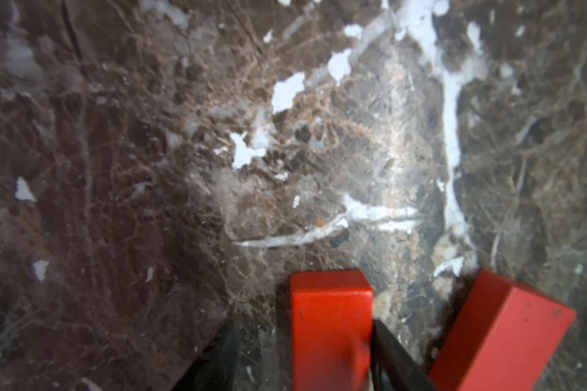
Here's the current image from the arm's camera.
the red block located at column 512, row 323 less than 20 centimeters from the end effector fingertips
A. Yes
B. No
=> A
